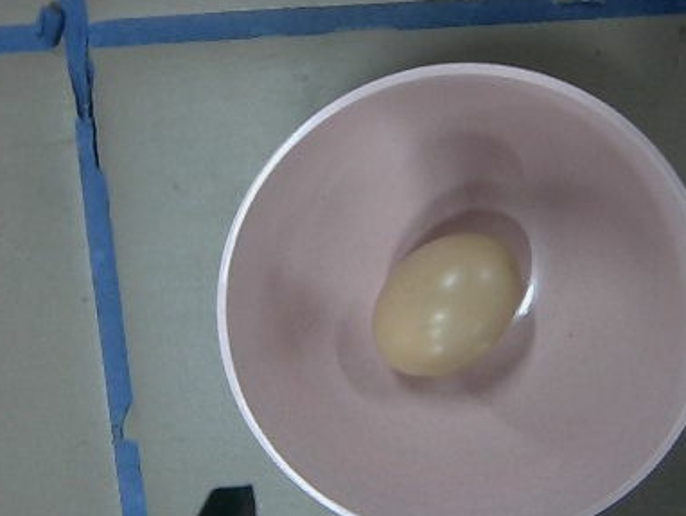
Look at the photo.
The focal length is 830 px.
What distance separates pixel [176, 473] from the camera?
=> 13.7 inches
What distance separates pixel [112, 410] from the camera?
=> 13.6 inches
What distance separates pixel [173, 33] from the camera?
=> 11.9 inches
What distance separates pixel [65, 430] from the camera?
=> 13.7 inches
